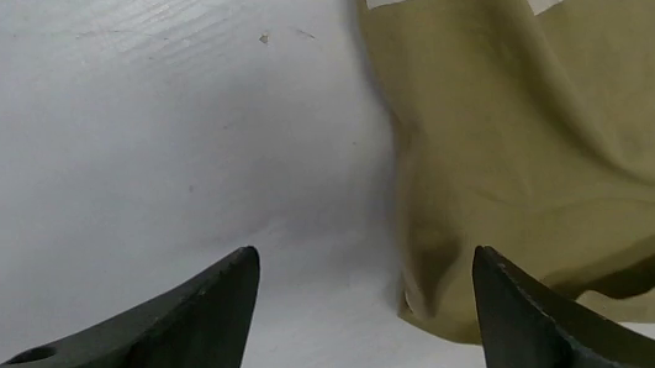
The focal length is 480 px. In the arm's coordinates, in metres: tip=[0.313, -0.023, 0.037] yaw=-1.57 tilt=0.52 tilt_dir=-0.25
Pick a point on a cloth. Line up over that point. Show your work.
Cloth: pixel (590, 136)
Going straight down, the gripper lands at: (359, 215)
Gap right in the image ≈ 0.084 m
Gap up in the image ≈ 0.028 m
Image right, in the arm's axes = (cos(yaw), sin(yaw)) = (cos(-1.57), sin(-1.57)) = (0.001, -1.000)
Image up, in the arm's axes = (-sin(yaw), cos(yaw)) = (1.000, 0.001)
Move = gap right × image right + gap up × image up = 0.084 × (0.001, -1.000) + 0.028 × (1.000, 0.001) = (0.028, -0.084) m
Goal = tip + move = (0.313, -0.023) + (0.028, -0.084) = (0.341, -0.107) m
Distance to move = √(0.028² + (-0.084)²) = 0.089 m
Lined up before moving (within 0.02 m)? 0.089 ≥ 0.02, so no
